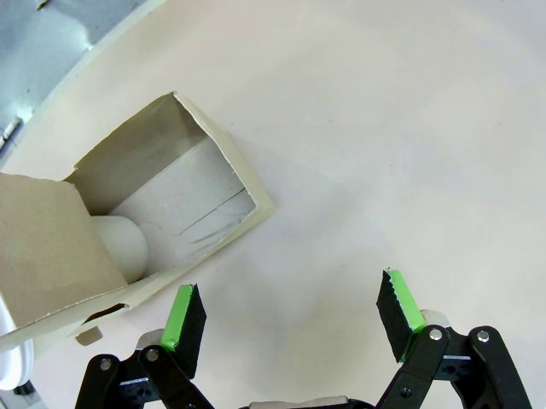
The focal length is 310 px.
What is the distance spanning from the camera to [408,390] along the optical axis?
0.218 feet

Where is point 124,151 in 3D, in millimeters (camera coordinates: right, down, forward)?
(-100, -39, 191)

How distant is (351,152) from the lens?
0.236m

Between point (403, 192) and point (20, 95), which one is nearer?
point (403, 192)

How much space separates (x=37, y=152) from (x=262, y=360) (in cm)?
33.4

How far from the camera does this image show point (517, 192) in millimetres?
213

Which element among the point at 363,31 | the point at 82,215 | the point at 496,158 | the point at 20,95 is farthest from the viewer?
the point at 20,95

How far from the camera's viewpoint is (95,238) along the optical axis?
0.526ft

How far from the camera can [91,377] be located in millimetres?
75

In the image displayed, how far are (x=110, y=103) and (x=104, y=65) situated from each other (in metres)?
0.053

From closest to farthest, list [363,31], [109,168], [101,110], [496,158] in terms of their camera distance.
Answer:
[109,168] → [496,158] → [363,31] → [101,110]

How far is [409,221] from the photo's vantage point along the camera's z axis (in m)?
0.227

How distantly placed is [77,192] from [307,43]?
0.220 meters

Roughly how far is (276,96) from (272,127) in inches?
1.08

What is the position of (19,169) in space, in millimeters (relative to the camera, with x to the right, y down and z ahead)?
(-314, -48, 290)

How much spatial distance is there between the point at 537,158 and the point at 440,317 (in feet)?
0.763

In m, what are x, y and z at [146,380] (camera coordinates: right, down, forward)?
(-0.041, 0.055, 0.083)

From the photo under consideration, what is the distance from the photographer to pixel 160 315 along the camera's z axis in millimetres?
252

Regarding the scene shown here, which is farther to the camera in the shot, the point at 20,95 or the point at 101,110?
the point at 20,95

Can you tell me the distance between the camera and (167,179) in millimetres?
257

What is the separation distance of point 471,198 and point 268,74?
20.1 centimetres

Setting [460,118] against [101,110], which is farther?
[101,110]

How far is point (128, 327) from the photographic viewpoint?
0.841 ft
